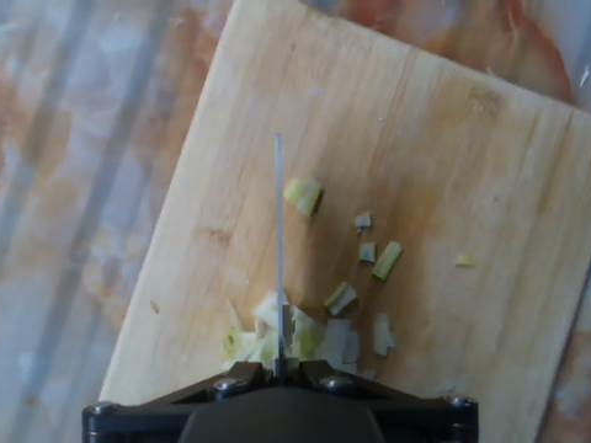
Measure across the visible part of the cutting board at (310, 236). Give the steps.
Real size: about 23.4 cm
Edges: (170, 190), (570, 323)
Size in pixels = sqrt((570 - 170)^2 + (323 - 190)^2) = 422 px
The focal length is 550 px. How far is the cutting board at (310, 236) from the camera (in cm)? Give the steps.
Depth = focal length * real size / size in pixels = 550 * 23.4 / 422 = 30.5 cm
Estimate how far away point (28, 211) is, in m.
0.299
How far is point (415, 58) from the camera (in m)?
0.302
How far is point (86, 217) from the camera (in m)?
0.302
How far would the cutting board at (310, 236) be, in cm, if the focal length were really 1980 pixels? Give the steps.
Depth = focal length * real size / size in pixels = 1980 * 23.4 / 422 = 109.8 cm
